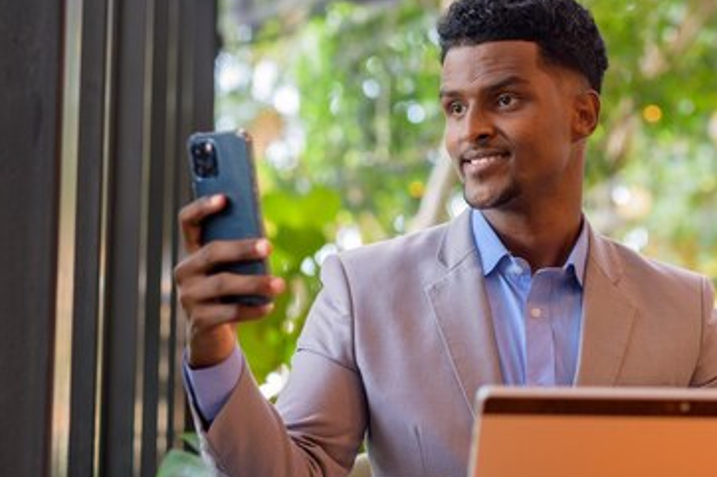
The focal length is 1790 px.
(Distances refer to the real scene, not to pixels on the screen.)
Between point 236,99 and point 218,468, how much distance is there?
4.72 m

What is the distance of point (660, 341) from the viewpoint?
259 cm

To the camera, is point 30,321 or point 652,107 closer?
point 30,321

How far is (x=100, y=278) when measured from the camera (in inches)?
129

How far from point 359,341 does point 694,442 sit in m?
0.92

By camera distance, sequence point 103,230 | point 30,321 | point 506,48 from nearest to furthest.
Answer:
point 30,321 → point 506,48 → point 103,230

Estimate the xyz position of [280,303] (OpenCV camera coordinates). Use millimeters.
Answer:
(-203, 170, 4669)

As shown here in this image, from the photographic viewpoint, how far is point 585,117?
267 centimetres

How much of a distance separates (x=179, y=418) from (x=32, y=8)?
11.5 feet

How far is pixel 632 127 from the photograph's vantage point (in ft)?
24.5

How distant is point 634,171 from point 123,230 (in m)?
4.12

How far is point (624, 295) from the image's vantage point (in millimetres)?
2599

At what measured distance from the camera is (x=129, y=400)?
143 inches

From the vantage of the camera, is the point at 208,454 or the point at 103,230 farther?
the point at 103,230

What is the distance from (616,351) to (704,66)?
16.6ft

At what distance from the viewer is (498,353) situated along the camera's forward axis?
2.54 metres

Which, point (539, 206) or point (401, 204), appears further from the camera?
point (401, 204)

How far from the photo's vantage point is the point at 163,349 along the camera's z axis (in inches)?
182

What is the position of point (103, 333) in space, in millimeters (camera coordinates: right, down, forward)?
(-501, 187, 3548)

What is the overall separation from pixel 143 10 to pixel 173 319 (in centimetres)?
149

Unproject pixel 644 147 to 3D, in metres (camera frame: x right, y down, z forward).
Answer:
(1.20, -0.38, 7.51)

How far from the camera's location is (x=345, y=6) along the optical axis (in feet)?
22.7

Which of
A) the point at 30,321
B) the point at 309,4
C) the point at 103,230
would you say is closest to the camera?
the point at 30,321
